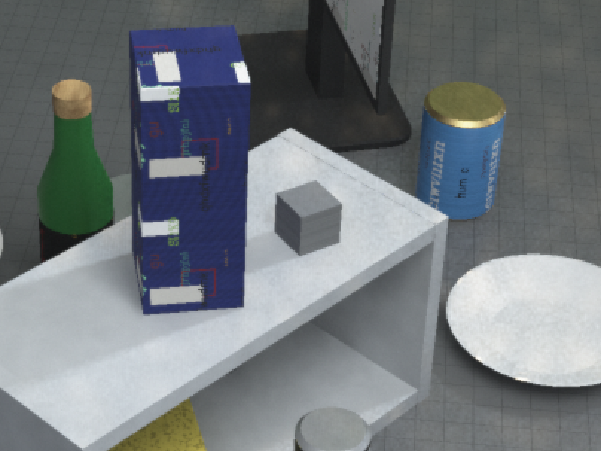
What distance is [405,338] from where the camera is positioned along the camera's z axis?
147.2 cm

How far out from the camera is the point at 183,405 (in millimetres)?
1406

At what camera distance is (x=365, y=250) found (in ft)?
4.464

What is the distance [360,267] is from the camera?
1.345m

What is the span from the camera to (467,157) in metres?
1.655

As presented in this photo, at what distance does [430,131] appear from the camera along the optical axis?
65.29 inches

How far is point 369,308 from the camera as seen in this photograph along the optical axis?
58.61 inches

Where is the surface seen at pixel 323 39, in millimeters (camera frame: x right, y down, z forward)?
(22, -181, 1801)

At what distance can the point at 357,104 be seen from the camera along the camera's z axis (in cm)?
183.6

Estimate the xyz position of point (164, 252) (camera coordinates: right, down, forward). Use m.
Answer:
(-0.093, 0.018, 1.260)

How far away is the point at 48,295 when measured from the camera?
1.304m

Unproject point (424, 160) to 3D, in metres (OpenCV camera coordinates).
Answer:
(0.113, -0.060, 1.682)
